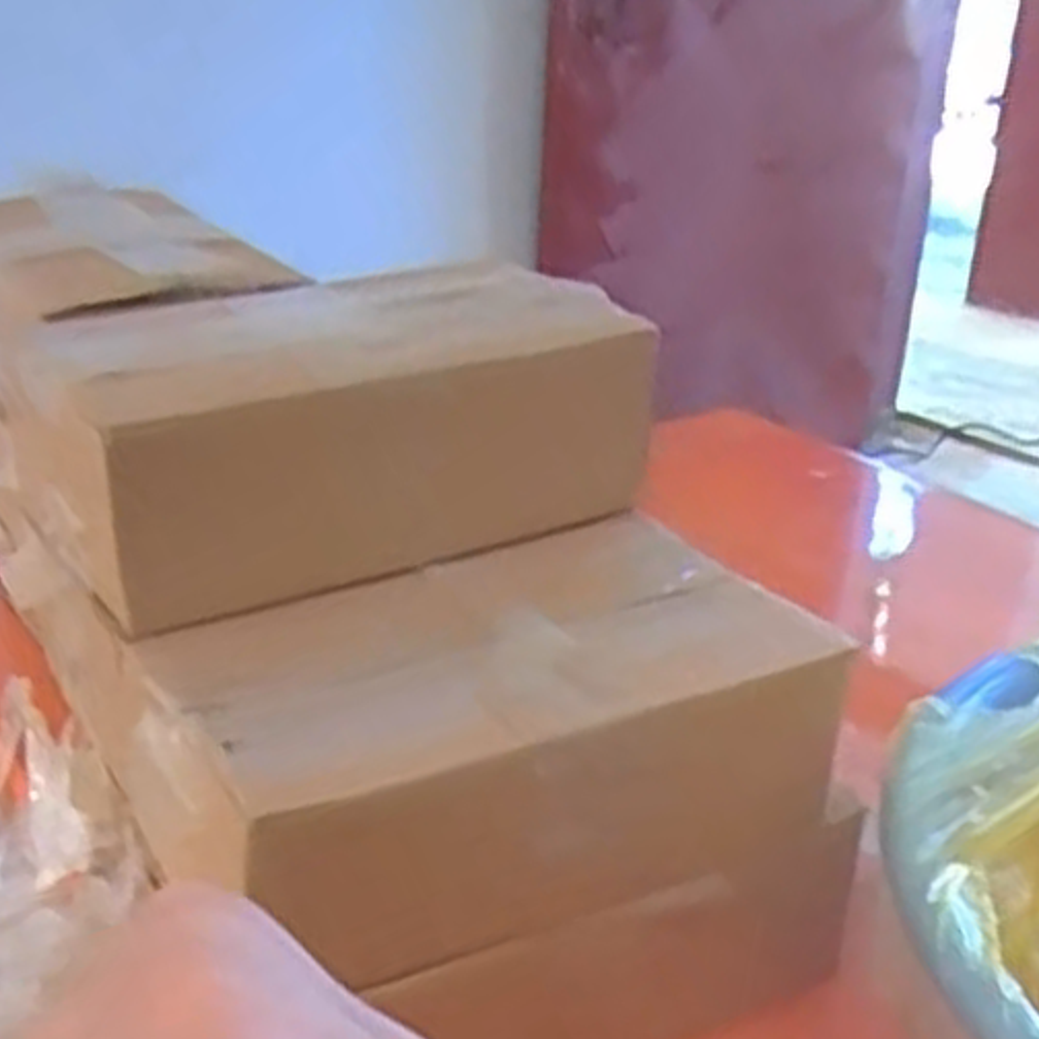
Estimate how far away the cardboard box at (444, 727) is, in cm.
44.3
